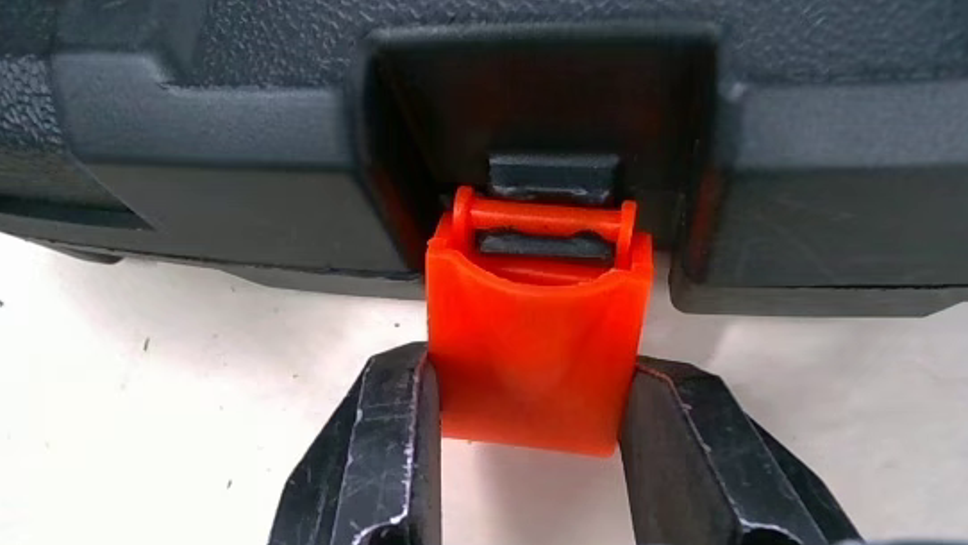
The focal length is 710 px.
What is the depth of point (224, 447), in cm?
12.6
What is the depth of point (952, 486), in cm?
11.0
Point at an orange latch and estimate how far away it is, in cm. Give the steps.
Pixel: (534, 336)
Edge pixels: (429, 312), (639, 330)
Size in the image = sqrt((639 - 429)^2 + (330 - 312)^2) = 211 px
Physical size: about 2.6 cm
Depth = focal length * physical size / size in the image = 710 * 2.6 / 211 = 8.7 cm
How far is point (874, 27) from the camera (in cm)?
6.1
